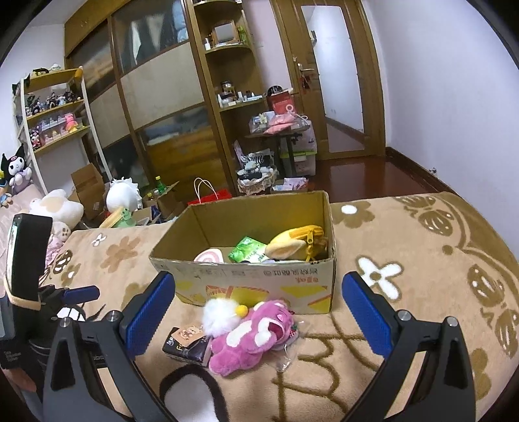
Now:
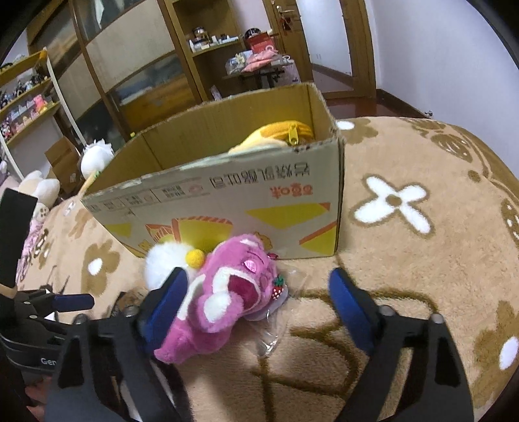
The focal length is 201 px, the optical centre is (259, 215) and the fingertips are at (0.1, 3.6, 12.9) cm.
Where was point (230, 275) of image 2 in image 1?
[269, 322]
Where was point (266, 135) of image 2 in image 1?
[293, 236]
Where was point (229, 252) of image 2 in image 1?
[268, 309]
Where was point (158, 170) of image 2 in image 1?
[206, 242]
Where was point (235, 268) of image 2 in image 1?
[272, 318]
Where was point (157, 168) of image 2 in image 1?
[202, 236]
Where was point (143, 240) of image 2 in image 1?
[197, 293]
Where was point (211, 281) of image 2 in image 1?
[257, 325]
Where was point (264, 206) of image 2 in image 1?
[290, 285]
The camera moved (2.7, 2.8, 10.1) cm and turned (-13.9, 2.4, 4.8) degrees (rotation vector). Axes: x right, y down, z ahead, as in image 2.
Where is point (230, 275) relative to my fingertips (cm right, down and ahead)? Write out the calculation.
Same point in image 1: (269, 322)
Lens distortion: too large to triangulate
Depth by eye ≈ 11.4 cm
Right of the camera = (x − centre x) × depth ÷ focal length = (230 − 259) × 11.4 ÷ 201 = -1.6 cm
Down from the camera = (y − centre y) × depth ÷ focal length = (275 − 215) × 11.4 ÷ 201 = 3.4 cm
Offset = (right, down, depth) − fingertips = (-1.6, 3.4, 11.4) − (0.1, 3.6, 12.9) = (-1.7, -0.2, -1.5) cm
Would the fingertips close on that exact spot? yes
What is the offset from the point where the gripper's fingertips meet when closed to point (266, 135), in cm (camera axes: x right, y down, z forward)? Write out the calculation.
Same point in image 1: (293, 236)
Lens distortion: too large to triangulate
Depth by eye ≈ 15.9 cm
Right of the camera ≈ 0.7 cm
Down from the camera ≈ -6.7 cm
Offset = (right, down, depth) − fingertips = (0.7, -6.7, 15.9) − (0.1, 3.6, 12.9) = (0.6, -10.3, 3.0) cm
Would the fingertips close on that exact spot? no
